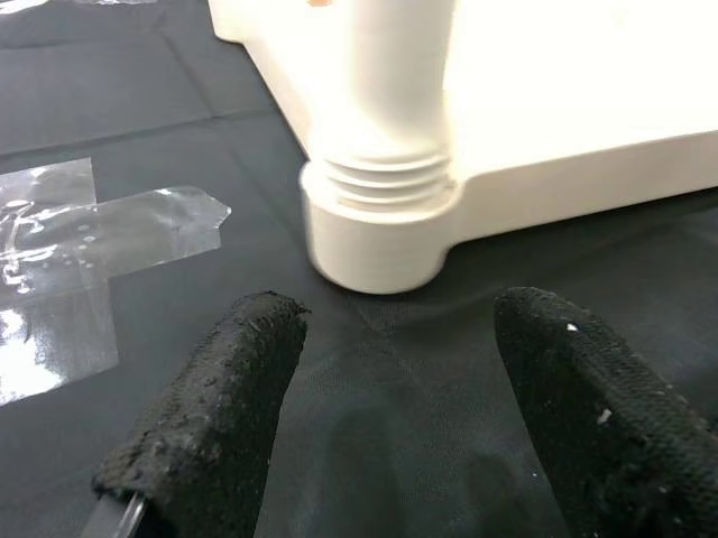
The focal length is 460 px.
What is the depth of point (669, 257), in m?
0.201
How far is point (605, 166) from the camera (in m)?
0.186
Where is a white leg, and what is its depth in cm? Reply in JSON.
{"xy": [383, 195], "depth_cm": 14.1}
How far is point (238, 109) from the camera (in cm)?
29.0
